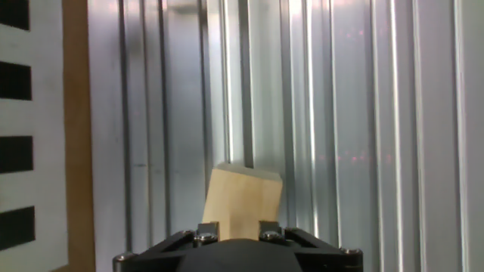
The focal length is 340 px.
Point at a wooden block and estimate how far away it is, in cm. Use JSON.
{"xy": [246, 188], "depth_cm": 27.3}
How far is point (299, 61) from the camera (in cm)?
33.1
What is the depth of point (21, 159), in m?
0.278
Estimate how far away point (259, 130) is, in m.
0.333
